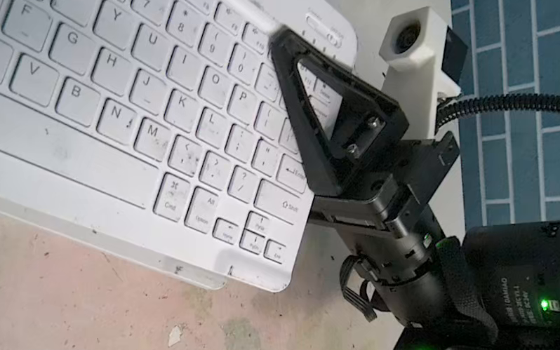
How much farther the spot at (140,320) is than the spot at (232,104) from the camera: 5 centimeters.
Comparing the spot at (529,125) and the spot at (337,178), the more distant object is the spot at (529,125).
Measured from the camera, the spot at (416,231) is 25 centimeters away.
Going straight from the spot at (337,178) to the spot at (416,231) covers 5 centimeters.
